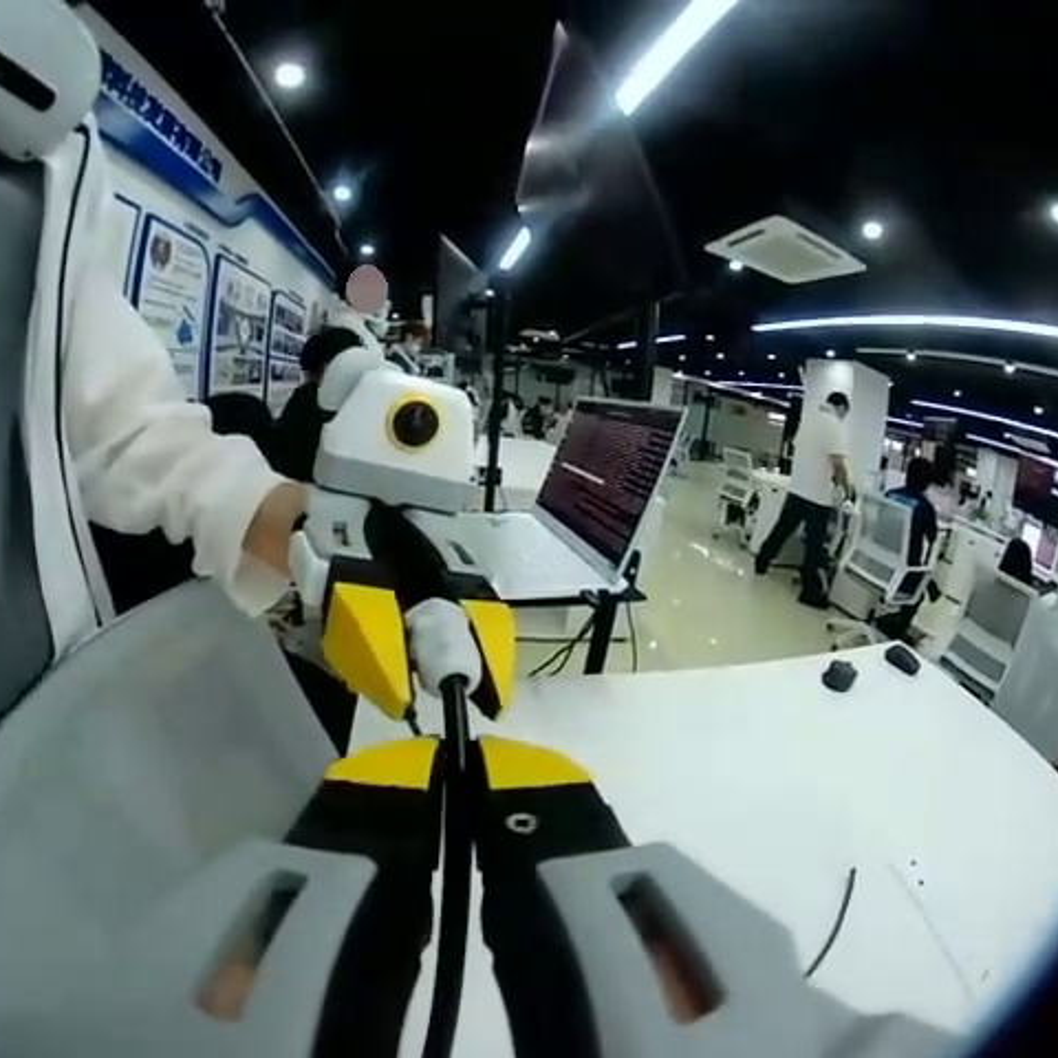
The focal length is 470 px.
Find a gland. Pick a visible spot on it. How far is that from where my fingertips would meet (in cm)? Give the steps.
Where the fingertips would meet: at (480, 743), depth ≈ 12.5 cm
Gland: at (437, 644), depth ≈ 13.2 cm
Ahead = object depth − fingertip depth = 13.2 − 12.5 = 0.7 cm
Right of the fingertips ≈ -1.2 cm
Down from the fingertips ≈ -2.9 cm
Distance = √(ahead² + right² + down²) = √(0.7² + (-1.2)² + (-2.9)²) = 3.2 cm
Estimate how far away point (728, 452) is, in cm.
406.6
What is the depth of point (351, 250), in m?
3.88
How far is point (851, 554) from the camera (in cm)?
212.2
